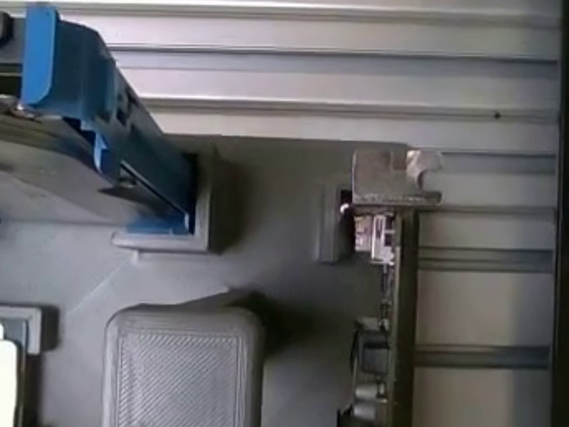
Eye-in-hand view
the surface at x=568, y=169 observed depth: 10 inches
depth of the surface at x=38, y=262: 10 inches
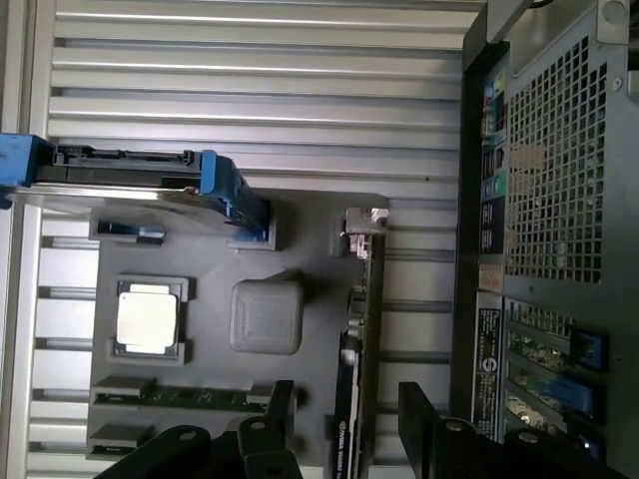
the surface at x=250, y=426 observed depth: 4 inches
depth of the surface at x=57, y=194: 6 inches
